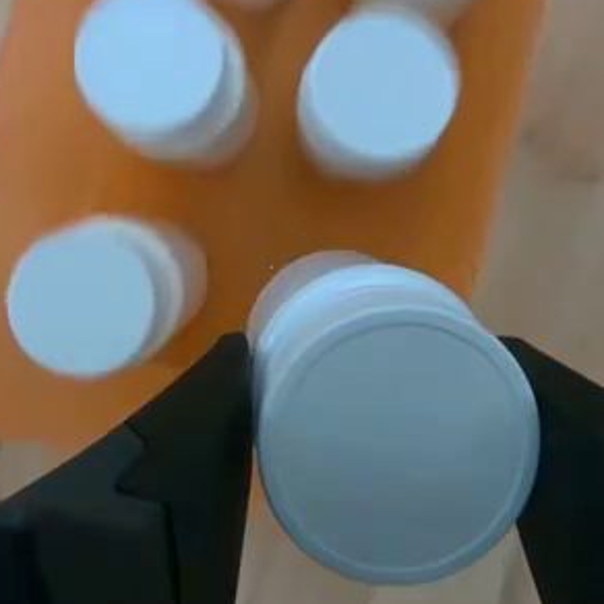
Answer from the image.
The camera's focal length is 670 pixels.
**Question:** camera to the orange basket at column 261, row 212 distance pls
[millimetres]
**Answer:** ~231mm

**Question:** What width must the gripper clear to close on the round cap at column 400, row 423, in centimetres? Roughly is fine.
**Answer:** ~3cm

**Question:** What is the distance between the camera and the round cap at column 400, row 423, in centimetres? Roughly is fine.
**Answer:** ~8cm

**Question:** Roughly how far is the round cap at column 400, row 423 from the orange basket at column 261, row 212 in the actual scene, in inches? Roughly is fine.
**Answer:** ~6in

